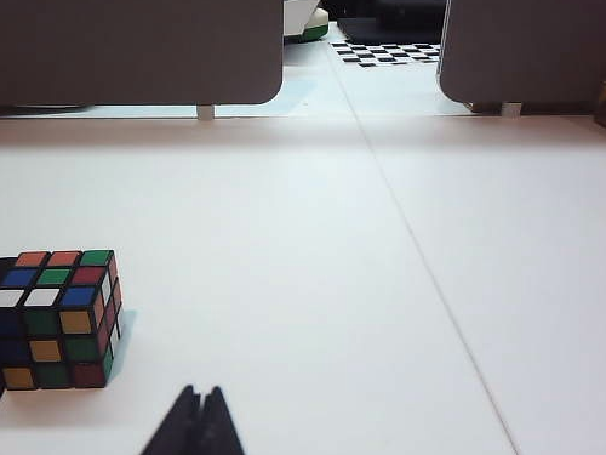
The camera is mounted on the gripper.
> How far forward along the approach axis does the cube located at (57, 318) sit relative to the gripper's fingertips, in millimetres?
About 150 millimetres, forward only.
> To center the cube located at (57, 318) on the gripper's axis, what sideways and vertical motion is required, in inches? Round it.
It's 4 inches left and 5 inches down in the gripper's frame.
